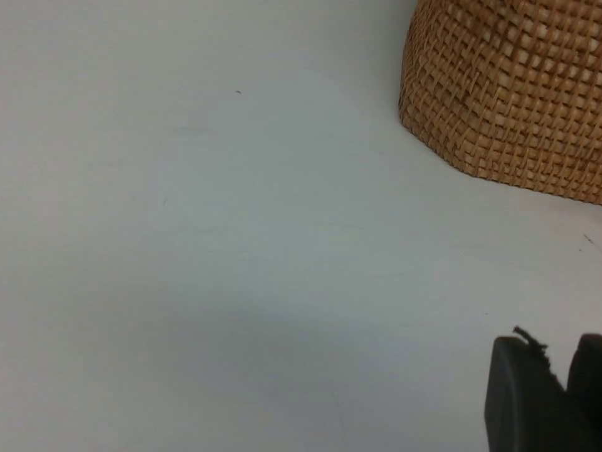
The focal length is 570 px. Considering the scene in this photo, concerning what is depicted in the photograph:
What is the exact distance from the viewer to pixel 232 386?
0.217 meters

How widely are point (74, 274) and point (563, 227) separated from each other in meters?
0.257

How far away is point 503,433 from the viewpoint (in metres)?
0.099

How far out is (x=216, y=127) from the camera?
1.069ft

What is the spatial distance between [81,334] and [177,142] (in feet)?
0.408

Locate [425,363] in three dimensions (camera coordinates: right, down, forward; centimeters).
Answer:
(5.3, 5.9, 23.9)

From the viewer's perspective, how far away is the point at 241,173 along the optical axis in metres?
0.302

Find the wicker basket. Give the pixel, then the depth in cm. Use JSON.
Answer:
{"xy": [566, 94], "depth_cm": 29.1}

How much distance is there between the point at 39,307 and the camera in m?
0.228

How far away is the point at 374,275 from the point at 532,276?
0.282 ft

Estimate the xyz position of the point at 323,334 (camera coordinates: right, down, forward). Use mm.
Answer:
(10, 46, 240)

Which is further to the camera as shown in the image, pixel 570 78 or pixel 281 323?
pixel 570 78

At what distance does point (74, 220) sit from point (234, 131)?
104 millimetres

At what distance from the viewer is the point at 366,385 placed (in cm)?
22.6

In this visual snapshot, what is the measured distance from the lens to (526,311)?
0.269m

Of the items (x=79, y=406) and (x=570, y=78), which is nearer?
(x=79, y=406)

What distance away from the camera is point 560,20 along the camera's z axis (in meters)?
0.267
